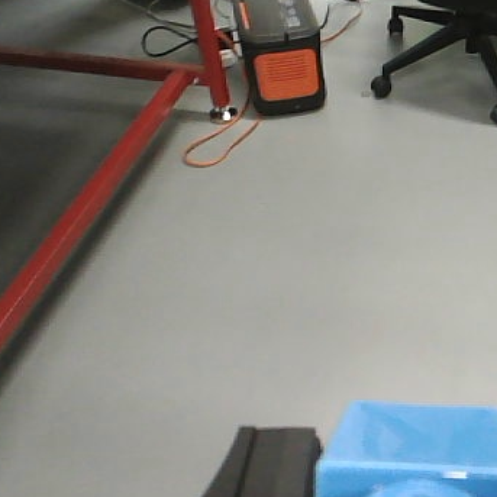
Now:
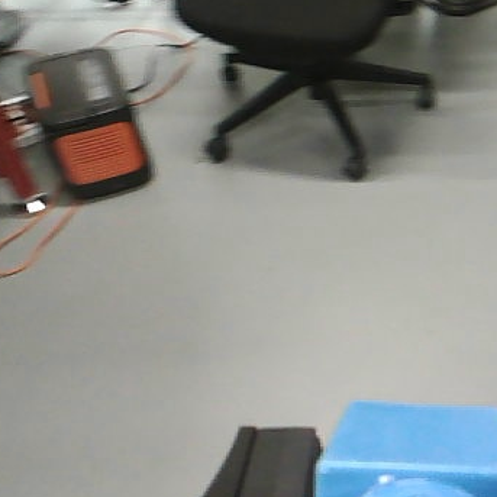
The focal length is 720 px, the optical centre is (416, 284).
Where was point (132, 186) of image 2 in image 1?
[307, 109]
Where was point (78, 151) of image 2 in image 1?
[271, 70]
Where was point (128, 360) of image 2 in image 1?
[295, 242]
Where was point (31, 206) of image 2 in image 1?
[225, 114]
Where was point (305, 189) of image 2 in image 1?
[453, 127]
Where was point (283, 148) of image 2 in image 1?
[436, 92]
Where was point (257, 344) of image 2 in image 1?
[402, 244]
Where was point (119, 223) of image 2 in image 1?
[293, 137]
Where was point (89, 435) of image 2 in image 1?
[261, 293]
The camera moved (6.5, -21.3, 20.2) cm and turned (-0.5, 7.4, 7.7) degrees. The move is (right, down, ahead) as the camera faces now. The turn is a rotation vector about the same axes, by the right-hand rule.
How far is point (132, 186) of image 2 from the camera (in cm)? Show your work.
Same point in image 1: (307, 109)
Lens distortion: small
With the camera's turn undone = (307, 109) rotated by (0.5, -7.4, -7.7) degrees = (185, 120)
Shift in y = 120 − 186 = -66 px
Pixels from centre = 120 − 284 = -164 px
Depth = (focal length × move down − pixels from centre × move ahead) / shift = (720 × (-21.3) − (-164) × 20.2) / (-66) = (-15336 − (-3312.8)) / (-66) = -12023.2 / (-66) = 182.2 cm
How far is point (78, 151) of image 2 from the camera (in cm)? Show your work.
Same point in image 1: (271, 70)
Lens distortion: small
With the camera's turn undone = (271, 70) rotated by (0.5, -7.4, -7.7) degrees = (141, 84)
Shift in y = 84 − 151 = -67 px
Pixels from centre = 84 − 284 = -200 px
Depth = (focal length × move down − pixels from centre × move ahead) / shift = (720 × (-21.3) − (-200) × 20.2) / (-67) = (-15336 − (-4040)) / (-67) = -11296 / (-67) = 168.6 cm
